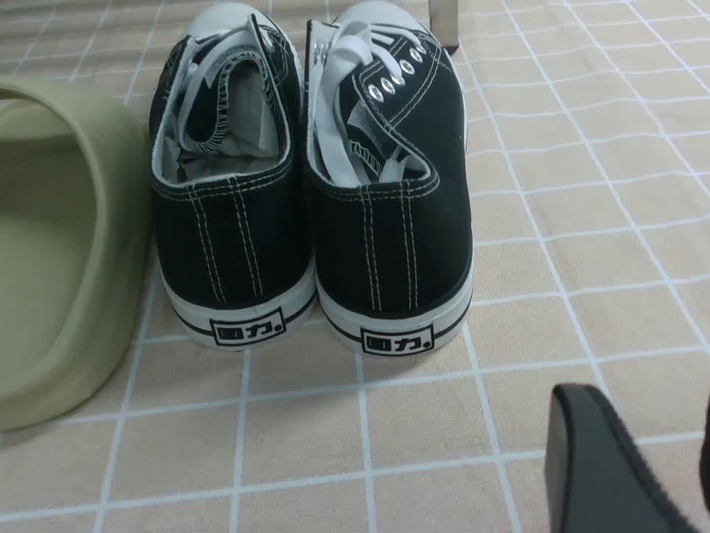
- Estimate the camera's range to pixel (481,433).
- 10.1 in.
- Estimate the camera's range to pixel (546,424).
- 10.1 in.
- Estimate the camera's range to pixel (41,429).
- 10.8 in.
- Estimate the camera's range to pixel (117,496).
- 9.8 in.
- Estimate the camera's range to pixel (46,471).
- 10.3 in.
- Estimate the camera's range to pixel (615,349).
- 11.0 in.
